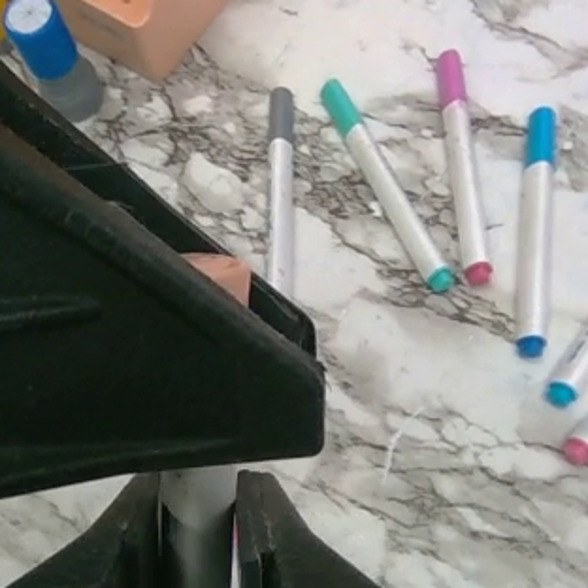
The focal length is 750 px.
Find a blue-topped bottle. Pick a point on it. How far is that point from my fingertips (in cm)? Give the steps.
Where the fingertips would meet: pixel (203, 485), depth ~ 14.9 cm
Blue-topped bottle: pixel (68, 83), depth ~ 37.4 cm
Ahead = object depth - fingertip depth = 37.4 - 14.9 = 22.5 cm
Right of the fingertips ~ -7.9 cm
Down from the fingertips ~ -17.5 cm
Total distance = sqrt(ahead**2 + right**2 + down**2) = sqrt(22.5**2 + (-7.9)**2 + (-17.5)**2) = 29.6 cm
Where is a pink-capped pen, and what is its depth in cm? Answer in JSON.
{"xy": [449, 70], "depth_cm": 36.4}
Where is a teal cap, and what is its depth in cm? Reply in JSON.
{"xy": [336, 102], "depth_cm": 36.9}
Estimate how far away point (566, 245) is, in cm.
34.2
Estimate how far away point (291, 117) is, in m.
0.377
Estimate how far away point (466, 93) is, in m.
0.369
